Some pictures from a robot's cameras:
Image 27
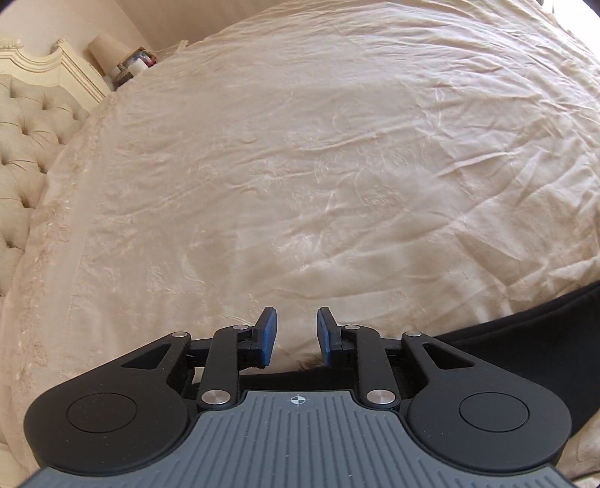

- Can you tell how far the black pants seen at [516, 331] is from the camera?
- 0.191 metres.
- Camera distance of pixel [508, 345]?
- 0.191 metres.
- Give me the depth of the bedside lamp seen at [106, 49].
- 1.019 metres.
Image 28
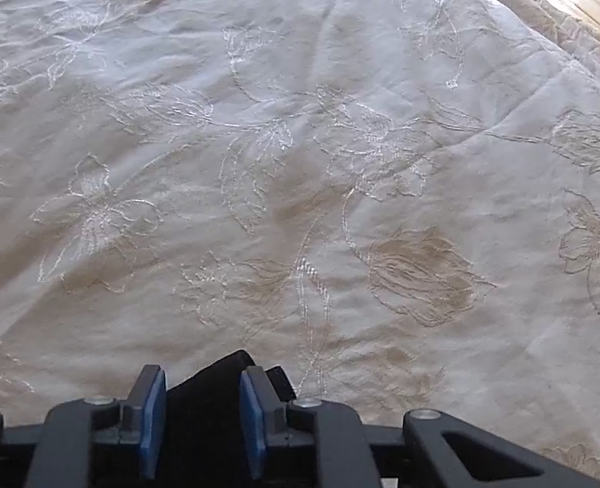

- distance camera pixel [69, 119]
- 0.293 metres.
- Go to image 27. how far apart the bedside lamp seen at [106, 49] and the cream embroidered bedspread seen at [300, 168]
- 1.650 metres.
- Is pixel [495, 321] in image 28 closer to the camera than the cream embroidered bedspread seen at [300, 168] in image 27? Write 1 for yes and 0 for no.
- 1
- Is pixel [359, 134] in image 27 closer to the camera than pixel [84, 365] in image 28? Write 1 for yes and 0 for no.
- 0
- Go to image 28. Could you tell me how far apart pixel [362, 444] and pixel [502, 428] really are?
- 0.174 metres.
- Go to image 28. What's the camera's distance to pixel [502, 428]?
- 0.226 metres.
